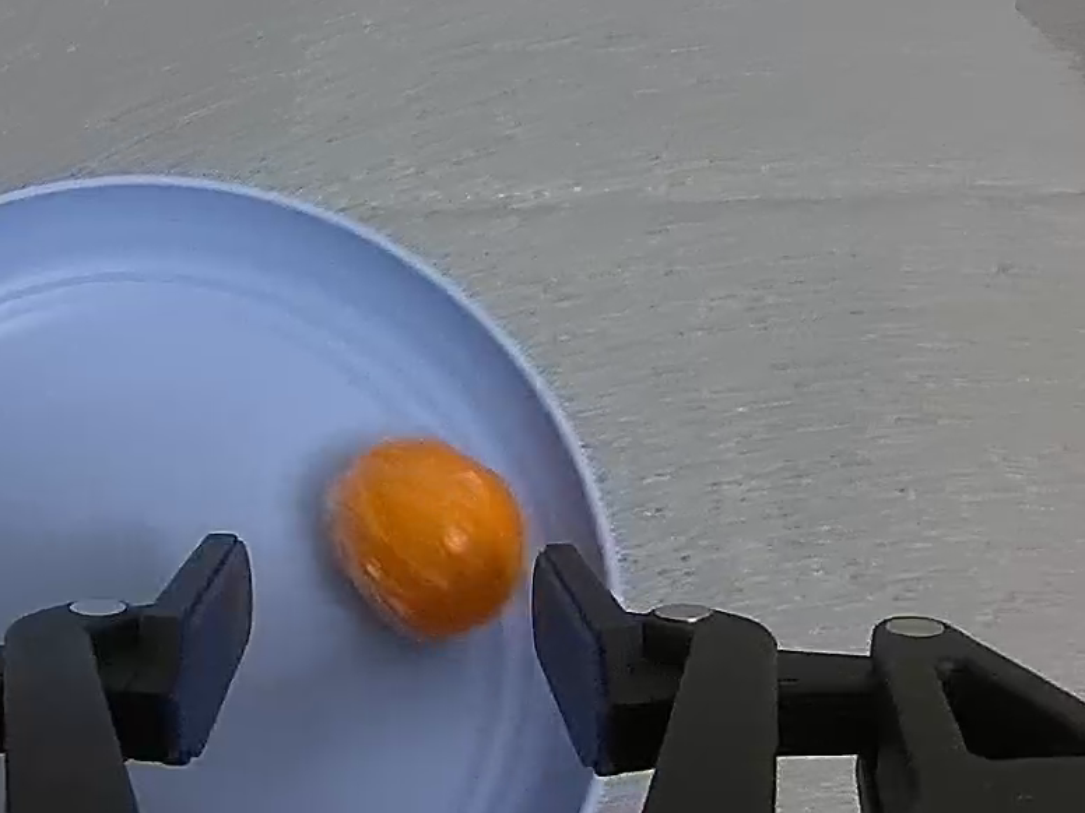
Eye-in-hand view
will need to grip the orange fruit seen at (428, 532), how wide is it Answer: Best guess: 4.0cm.
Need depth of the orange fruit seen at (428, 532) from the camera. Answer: Somewhere near 19.0cm.
